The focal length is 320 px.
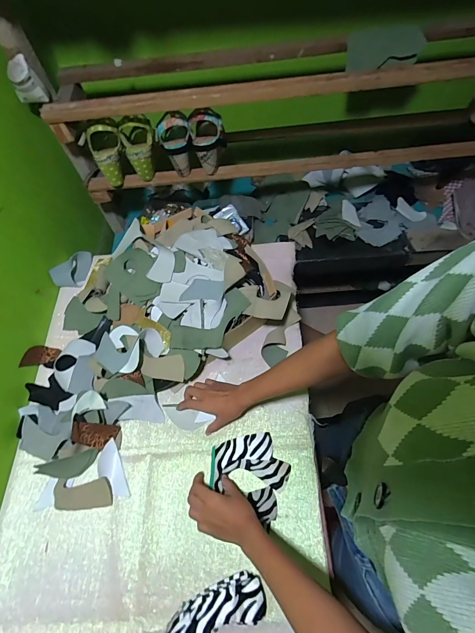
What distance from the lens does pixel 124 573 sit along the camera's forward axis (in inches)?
21.95

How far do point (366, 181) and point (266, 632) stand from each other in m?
1.229

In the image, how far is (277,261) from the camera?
2.694 ft

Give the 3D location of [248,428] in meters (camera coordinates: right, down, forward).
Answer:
(0.022, 0.228, 0.652)

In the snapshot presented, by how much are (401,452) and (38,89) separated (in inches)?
36.89

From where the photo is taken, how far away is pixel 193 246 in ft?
2.378

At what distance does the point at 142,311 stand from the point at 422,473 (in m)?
0.583

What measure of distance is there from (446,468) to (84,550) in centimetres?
62.9

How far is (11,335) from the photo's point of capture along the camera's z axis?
0.669 m

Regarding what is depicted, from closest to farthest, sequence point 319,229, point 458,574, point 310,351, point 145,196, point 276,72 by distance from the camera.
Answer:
1. point 458,574
2. point 310,351
3. point 276,72
4. point 319,229
5. point 145,196

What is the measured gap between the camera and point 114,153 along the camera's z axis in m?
0.778

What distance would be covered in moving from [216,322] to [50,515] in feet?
1.573

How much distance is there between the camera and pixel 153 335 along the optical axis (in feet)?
2.210

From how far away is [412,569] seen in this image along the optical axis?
23.0 centimetres

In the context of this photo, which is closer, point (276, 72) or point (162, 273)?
point (162, 273)

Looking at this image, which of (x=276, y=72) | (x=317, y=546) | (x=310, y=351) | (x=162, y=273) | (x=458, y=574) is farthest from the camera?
(x=276, y=72)

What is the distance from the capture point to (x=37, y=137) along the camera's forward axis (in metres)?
0.810

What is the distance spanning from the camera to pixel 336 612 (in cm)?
35.7

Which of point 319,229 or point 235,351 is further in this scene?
point 319,229

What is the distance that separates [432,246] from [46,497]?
1187 mm

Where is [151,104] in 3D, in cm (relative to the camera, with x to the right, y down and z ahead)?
(-18.9, -46.5, 69.2)

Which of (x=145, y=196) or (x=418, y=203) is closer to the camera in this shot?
(x=418, y=203)

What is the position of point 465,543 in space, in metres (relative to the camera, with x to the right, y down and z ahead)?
(0.149, 0.148, 0.210)
